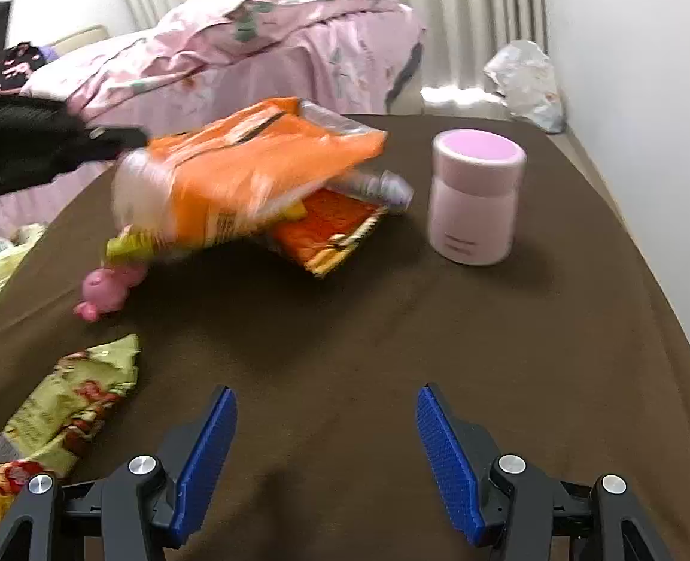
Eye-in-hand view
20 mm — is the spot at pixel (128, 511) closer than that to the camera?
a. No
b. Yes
a. No
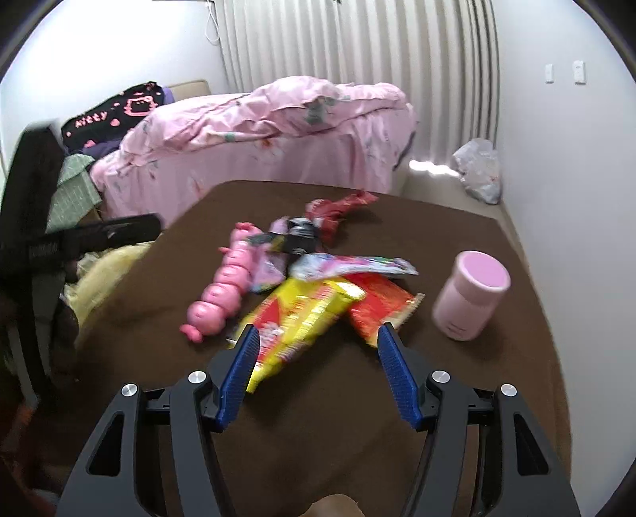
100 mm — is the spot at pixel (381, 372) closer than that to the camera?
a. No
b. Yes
a. No
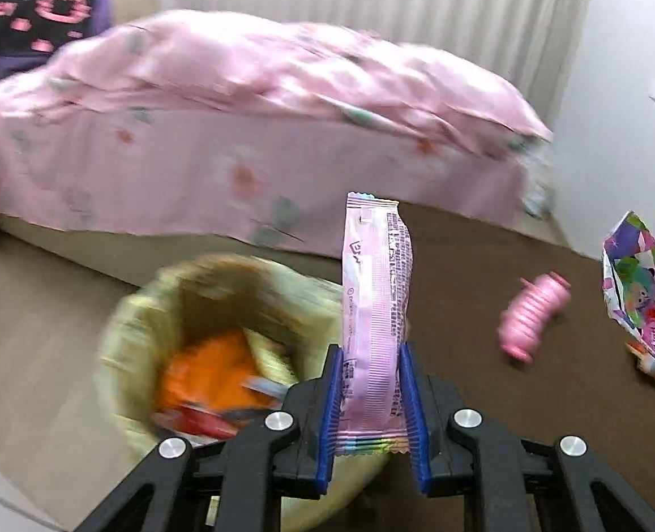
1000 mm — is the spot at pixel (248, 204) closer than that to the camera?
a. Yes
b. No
a. Yes
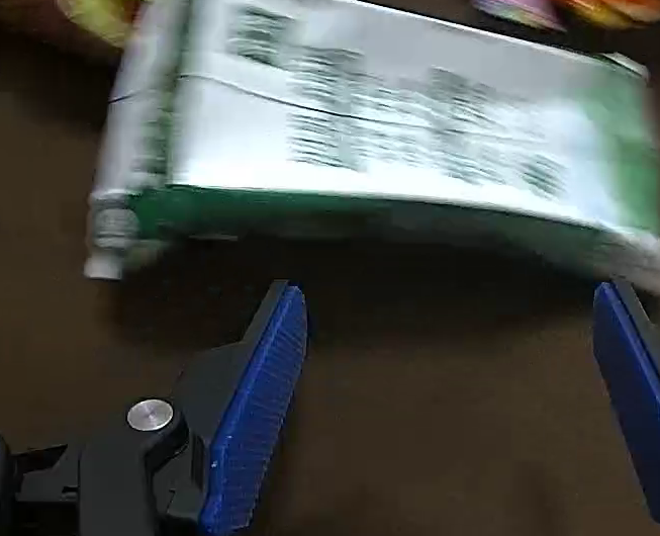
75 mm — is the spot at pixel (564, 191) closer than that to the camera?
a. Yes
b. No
b. No
